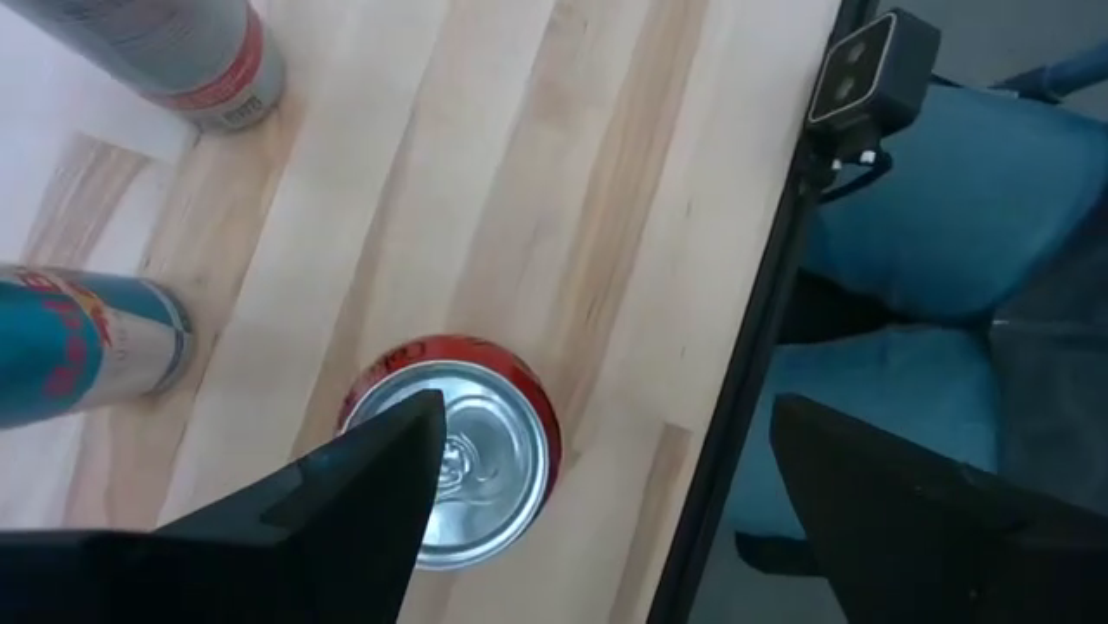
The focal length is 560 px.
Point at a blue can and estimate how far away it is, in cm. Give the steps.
Position in the image: (94, 328)
Endpoints: (96, 274), (96, 404)
Span in the image = 404 - 274 = 130 px
True span ≈ 4.5 cm
Distance = focal length × true span / span in the image = 560 × 4.5 / 130 = 19.4 cm
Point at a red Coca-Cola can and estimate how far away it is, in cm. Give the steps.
Position in the image: (502, 456)
Endpoints: (403, 345), (516, 537)
Span in the image = √((516 - 403)² + (537 - 345)²) = 223 px
True span ≈ 5.9 cm
Distance = focal length × true span / span in the image = 560 × 5.9 / 223 = 14.8 cm
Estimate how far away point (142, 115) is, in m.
0.241
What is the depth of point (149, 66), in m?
0.182
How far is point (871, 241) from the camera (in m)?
0.520
